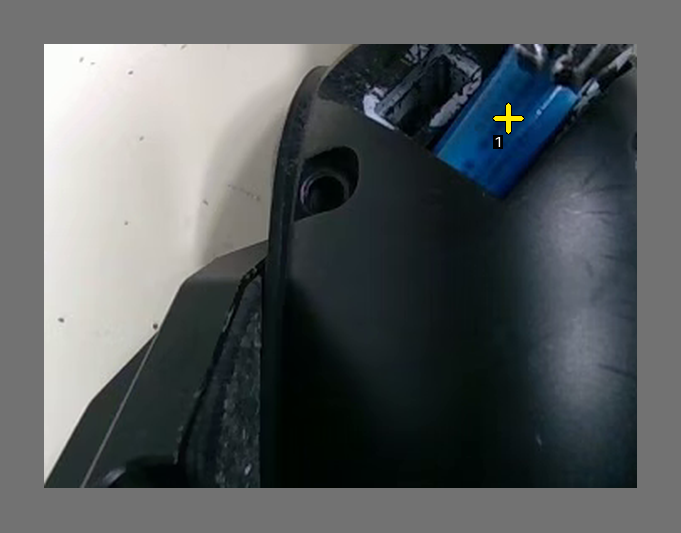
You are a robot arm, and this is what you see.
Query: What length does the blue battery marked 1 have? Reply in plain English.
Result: 0.015 metres end to end.
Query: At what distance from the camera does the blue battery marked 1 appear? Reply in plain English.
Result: Estimated at 0.077 metres.
